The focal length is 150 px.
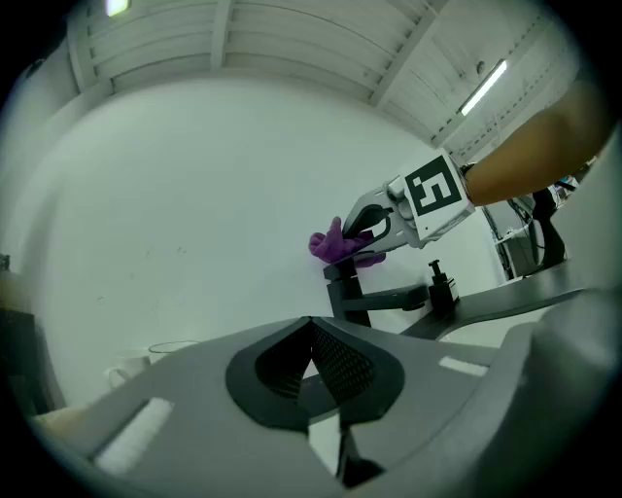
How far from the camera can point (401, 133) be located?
0.98m

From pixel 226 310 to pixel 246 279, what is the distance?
6.2 centimetres

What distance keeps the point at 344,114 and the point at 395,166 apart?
1.640 feet

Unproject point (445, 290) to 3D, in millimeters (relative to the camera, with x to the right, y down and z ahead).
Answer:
(378, 121, 318)

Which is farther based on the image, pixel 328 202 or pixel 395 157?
pixel 395 157

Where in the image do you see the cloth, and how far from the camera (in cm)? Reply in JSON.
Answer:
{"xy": [336, 246], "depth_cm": 22.7}

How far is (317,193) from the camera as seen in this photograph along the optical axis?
36.6 centimetres

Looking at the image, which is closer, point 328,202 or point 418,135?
point 328,202

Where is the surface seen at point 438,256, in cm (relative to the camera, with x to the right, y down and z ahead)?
(48.1, 3.4, 45.0)

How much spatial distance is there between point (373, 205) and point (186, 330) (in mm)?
364

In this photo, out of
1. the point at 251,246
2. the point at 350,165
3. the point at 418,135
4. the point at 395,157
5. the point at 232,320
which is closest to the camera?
the point at 232,320

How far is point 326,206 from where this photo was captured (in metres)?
0.36

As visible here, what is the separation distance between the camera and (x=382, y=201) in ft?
0.67

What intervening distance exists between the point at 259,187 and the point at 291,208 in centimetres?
9.2

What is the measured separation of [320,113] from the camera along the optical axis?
0.61 m

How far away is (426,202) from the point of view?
0.443 feet

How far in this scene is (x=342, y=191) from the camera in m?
0.40

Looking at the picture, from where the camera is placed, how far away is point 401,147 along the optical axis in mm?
798
